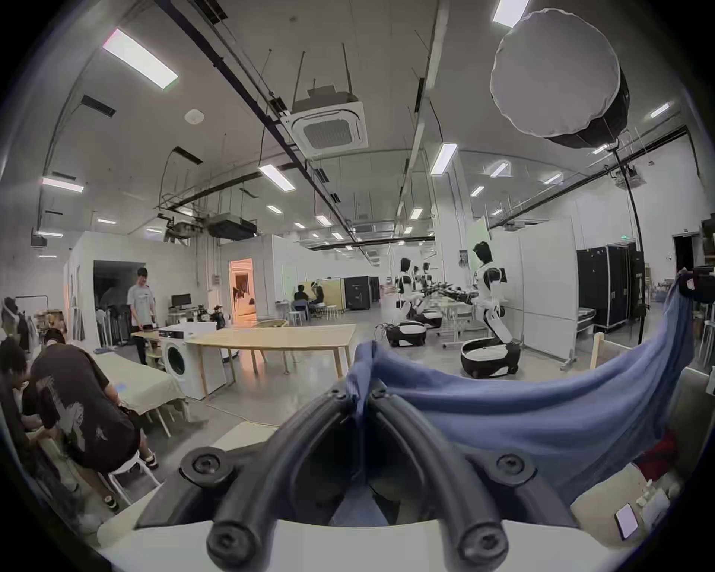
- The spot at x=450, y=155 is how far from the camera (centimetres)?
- roughly 320.3 cm
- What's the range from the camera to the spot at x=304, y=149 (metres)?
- roughly 2.672 m
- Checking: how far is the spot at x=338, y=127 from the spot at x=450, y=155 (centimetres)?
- roughly 219.7 cm
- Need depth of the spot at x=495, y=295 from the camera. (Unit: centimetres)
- roughly 194.2 cm
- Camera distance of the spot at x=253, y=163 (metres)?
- roughly 5.200 m
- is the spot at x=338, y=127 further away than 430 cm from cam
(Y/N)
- N
